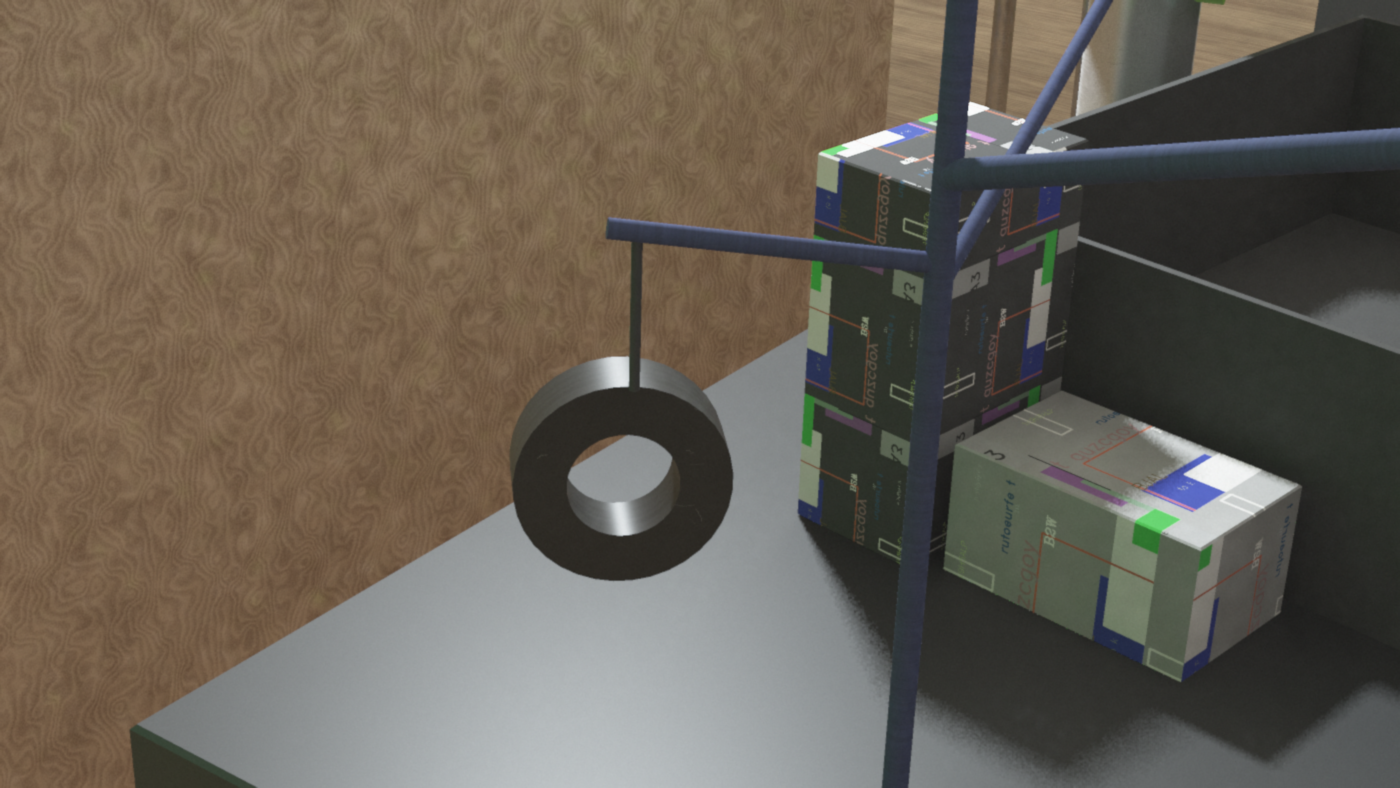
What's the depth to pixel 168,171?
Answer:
104.7 centimetres.
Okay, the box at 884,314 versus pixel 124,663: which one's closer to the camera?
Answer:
The box at 884,314.
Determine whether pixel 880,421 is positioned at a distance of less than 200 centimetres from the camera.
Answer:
Yes.
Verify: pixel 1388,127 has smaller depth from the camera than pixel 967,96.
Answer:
No.
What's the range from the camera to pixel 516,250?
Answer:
129.2 centimetres.
